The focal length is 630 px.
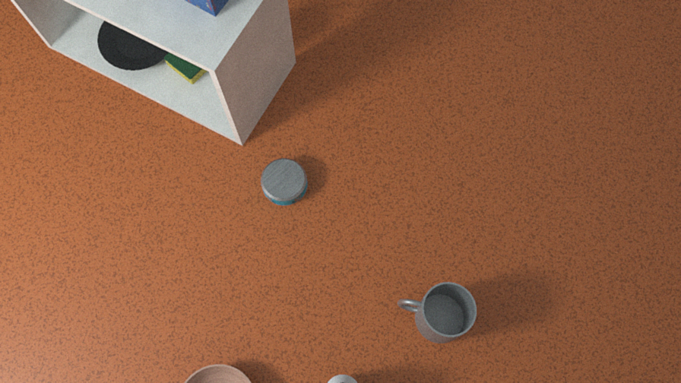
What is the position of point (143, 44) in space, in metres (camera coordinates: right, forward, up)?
(-0.400, 1.271, 0.298)

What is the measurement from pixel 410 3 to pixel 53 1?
714mm

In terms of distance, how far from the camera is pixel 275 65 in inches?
46.31

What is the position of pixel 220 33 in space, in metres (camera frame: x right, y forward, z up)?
(-0.185, 0.969, 0.244)

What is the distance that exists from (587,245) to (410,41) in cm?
53.0

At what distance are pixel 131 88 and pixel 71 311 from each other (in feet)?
1.463

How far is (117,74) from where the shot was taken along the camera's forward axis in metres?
1.253

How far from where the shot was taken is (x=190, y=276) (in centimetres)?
113.0

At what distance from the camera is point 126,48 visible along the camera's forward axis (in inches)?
49.94

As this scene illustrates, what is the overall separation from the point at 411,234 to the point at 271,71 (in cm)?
39.9

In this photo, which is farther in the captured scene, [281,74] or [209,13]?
[281,74]

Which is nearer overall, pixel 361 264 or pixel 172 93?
pixel 361 264

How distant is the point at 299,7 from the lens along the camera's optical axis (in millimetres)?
1318

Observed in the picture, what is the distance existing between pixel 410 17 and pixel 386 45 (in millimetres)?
86

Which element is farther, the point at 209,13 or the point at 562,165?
the point at 562,165

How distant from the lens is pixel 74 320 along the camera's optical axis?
3.626 feet

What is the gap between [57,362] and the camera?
1082mm

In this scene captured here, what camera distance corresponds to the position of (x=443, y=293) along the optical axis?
1103 mm

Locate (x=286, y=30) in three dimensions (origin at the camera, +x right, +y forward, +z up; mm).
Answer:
(-98, 1145, 295)

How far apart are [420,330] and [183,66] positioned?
0.674 m

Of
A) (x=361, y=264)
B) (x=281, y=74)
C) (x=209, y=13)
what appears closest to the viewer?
(x=209, y=13)

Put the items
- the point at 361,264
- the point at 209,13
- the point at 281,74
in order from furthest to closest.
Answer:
the point at 281,74
the point at 361,264
the point at 209,13

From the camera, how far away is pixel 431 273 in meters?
1.131
